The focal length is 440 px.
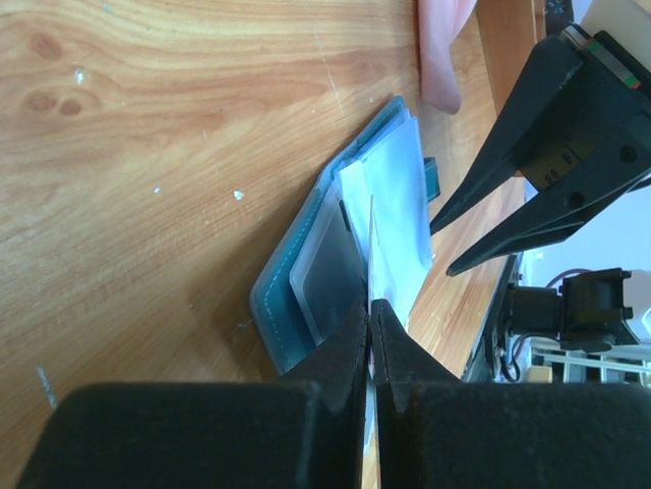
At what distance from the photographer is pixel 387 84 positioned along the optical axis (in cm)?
22.6

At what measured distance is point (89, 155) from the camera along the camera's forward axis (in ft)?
0.322

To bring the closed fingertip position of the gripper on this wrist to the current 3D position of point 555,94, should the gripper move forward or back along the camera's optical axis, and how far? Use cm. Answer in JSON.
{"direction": "forward", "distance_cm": 4.1}

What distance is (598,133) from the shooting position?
7.63 inches

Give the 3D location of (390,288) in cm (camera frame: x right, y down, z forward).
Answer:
(3.1, 2.1, 20.8)

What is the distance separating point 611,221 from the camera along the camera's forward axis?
2.361ft

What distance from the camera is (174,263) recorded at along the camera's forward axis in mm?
117

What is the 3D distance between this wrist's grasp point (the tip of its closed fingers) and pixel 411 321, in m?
0.125

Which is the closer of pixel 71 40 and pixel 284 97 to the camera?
pixel 71 40

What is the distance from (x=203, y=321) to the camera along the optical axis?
12.6 centimetres

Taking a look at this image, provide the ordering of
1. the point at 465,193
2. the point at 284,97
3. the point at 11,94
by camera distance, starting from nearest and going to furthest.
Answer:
the point at 11,94 < the point at 284,97 < the point at 465,193

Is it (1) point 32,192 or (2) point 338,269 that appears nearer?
(1) point 32,192

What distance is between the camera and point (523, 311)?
507 millimetres

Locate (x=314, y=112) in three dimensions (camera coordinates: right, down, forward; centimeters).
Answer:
(-0.4, -5.0, 16.9)

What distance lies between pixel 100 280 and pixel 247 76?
0.244 ft

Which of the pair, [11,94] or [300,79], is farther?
[300,79]

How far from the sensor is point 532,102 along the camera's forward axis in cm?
19.9

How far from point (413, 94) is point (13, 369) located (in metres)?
0.233

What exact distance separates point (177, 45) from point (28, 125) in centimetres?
4.4

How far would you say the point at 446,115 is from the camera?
31.5 cm

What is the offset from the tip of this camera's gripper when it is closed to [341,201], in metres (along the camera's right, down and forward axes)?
(-0.010, -0.036, 0.020)

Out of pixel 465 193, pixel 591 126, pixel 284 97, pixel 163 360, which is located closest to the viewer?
pixel 163 360

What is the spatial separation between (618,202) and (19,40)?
32.78 inches

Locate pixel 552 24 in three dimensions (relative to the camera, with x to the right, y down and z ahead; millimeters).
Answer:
(254, -246, 465)

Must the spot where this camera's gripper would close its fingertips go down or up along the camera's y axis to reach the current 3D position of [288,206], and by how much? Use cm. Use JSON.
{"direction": "up", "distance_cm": 3.3}

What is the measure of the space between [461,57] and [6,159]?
0.340 m

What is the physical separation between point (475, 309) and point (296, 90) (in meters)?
0.326
